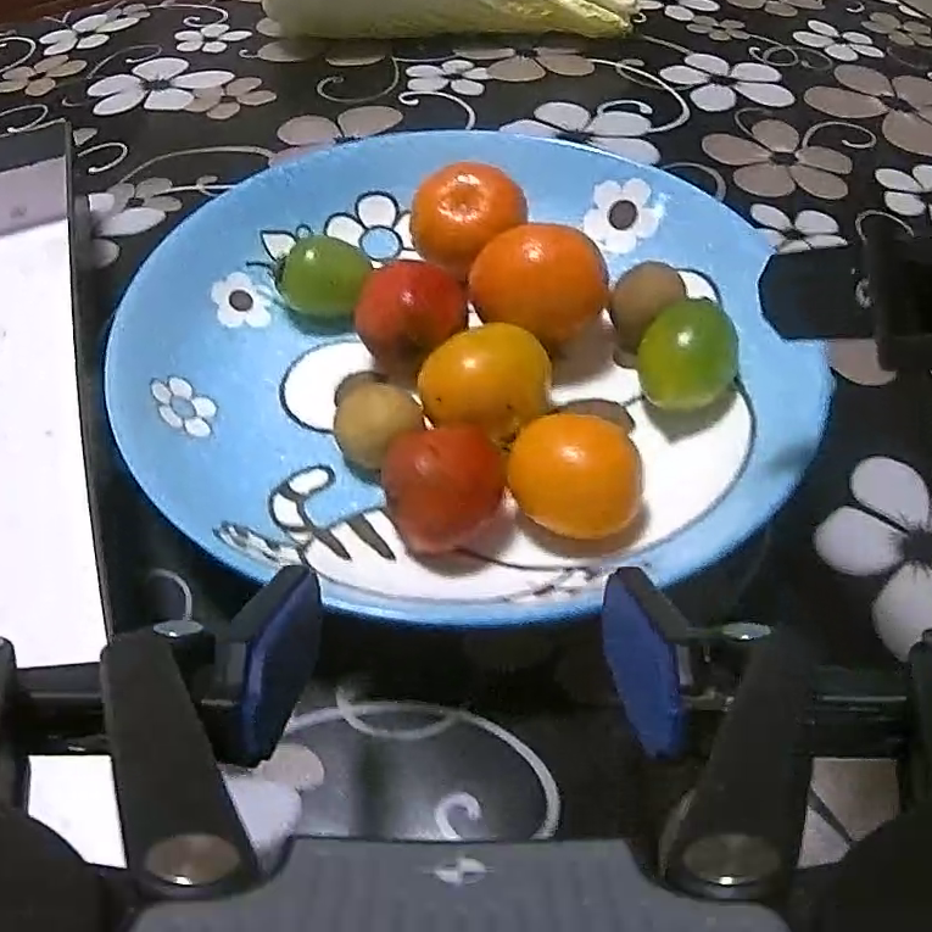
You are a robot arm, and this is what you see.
Sorting the image centre and the blue plate at <218, 389> by x descending, which comes first, the centre or the object?
=> the centre
If the big red fruit at <407, 307> were packed so it is in the same image column as the orange at <576, 466>, would that mean pushing it left?
=> no
Would a robot that believes the big red fruit at <407, 307> is further left than the orange at <576, 466> in this view be mistaken?
=> no
If the camera pans steadily, which direction, right or left, makes the blue plate at <218, 389> drop out of view soonest?
=> right
